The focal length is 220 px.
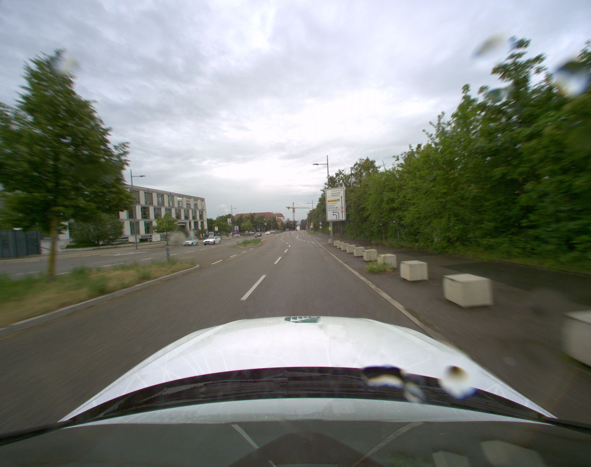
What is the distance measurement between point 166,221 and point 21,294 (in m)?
36.7

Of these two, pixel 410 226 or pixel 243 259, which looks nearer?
pixel 243 259

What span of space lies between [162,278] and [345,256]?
865cm

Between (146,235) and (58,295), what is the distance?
6492cm

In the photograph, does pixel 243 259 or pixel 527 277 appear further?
pixel 243 259

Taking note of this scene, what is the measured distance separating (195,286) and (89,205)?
4590 millimetres

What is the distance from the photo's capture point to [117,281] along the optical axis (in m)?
6.34

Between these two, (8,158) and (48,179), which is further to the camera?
(48,179)

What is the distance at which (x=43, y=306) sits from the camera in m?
4.27

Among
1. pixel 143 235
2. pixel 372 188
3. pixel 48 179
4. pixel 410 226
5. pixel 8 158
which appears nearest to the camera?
pixel 8 158

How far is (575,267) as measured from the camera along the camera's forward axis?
218 inches

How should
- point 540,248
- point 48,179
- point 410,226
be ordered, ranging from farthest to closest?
point 410,226 > point 540,248 > point 48,179

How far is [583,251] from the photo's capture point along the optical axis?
565 cm

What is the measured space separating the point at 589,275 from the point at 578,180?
2265 millimetres

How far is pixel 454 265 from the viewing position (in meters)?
7.38

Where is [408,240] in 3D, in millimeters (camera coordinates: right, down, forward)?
(7083, 524, 14437)

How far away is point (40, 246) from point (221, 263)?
2589cm

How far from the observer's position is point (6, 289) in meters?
6.02

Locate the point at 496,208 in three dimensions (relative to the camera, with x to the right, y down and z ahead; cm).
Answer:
(732, -88, 824)

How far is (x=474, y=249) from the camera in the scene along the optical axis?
29.1ft

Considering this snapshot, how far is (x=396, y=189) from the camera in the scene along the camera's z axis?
15.5 meters

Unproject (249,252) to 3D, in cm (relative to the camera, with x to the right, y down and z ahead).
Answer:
(-375, 154, 1652)

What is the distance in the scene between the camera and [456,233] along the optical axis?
31.4 ft
